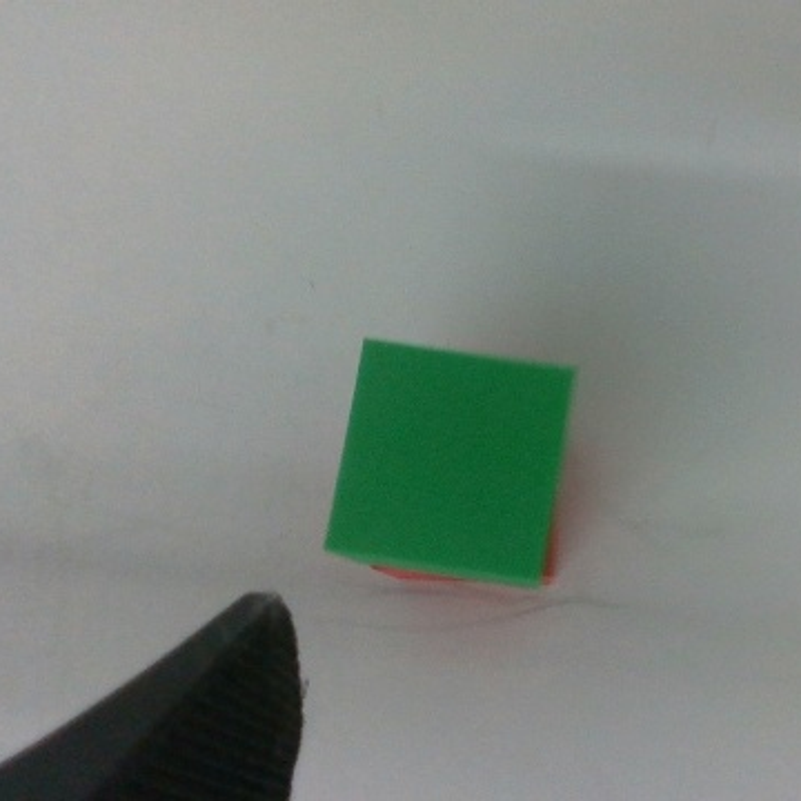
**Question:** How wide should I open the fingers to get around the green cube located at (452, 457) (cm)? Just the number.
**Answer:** 5.3

